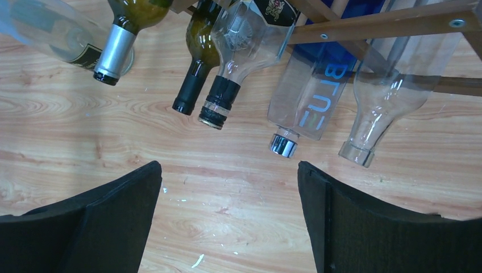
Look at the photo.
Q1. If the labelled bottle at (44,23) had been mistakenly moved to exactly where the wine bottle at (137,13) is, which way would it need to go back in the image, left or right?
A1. Left

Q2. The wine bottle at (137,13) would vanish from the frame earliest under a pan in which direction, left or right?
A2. Right

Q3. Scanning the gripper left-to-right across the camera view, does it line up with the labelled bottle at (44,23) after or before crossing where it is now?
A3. Before

